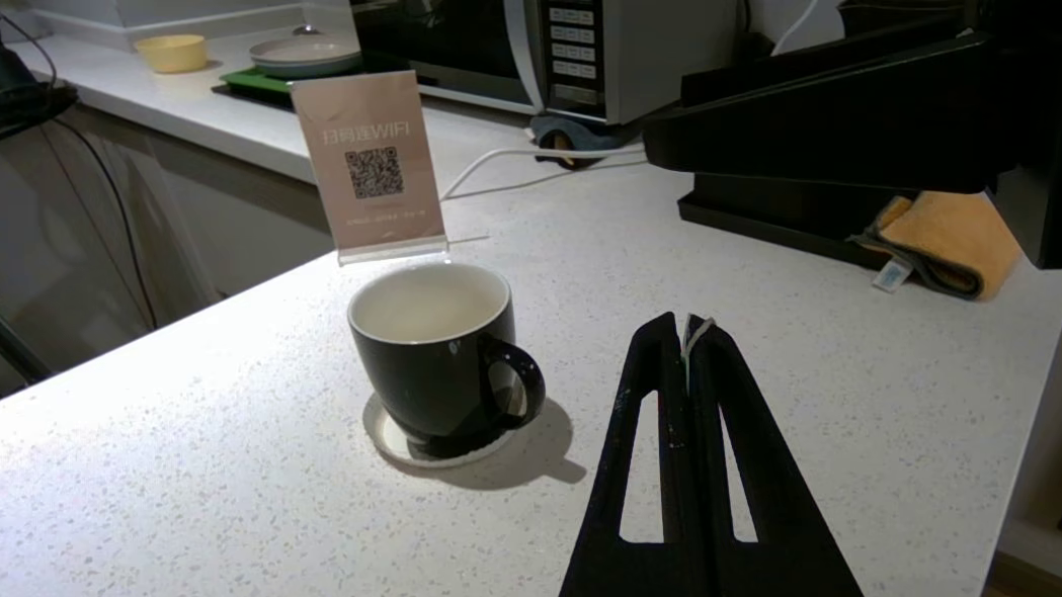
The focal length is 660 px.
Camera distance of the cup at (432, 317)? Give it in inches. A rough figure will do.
Approximately 16 inches.
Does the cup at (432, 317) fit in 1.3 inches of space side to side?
Nope.
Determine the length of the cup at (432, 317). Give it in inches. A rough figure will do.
Approximately 5 inches.
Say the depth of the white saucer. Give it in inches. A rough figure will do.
Approximately 16 inches.
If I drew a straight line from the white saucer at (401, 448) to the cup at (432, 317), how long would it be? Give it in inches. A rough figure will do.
Approximately 3 inches.
